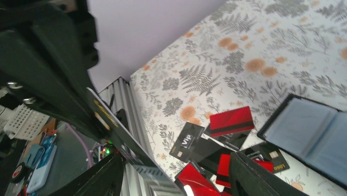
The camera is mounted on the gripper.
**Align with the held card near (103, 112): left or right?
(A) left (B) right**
(A)

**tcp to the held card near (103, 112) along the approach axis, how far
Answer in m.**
0.006 m

